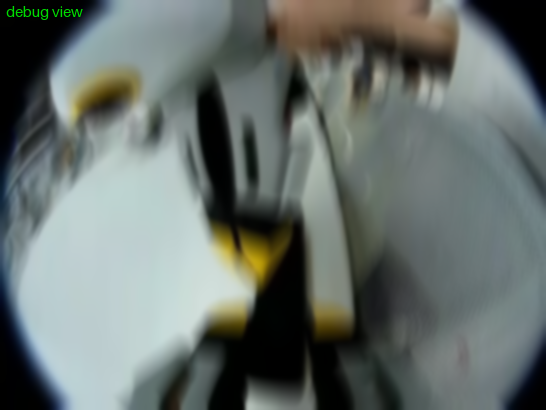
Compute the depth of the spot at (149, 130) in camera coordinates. around 40.2 centimeters
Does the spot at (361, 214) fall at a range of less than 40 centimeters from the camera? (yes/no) yes
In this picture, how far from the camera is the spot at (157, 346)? around 9.5 centimeters
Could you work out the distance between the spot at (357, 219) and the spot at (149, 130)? around 61.6 centimeters
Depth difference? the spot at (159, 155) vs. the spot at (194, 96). around 27.3 centimeters
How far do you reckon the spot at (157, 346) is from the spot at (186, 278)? around 7.3 centimeters
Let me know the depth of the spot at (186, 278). around 14.3 centimeters
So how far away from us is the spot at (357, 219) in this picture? around 19.5 centimeters
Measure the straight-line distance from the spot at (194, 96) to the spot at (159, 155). around 38.2 centimeters
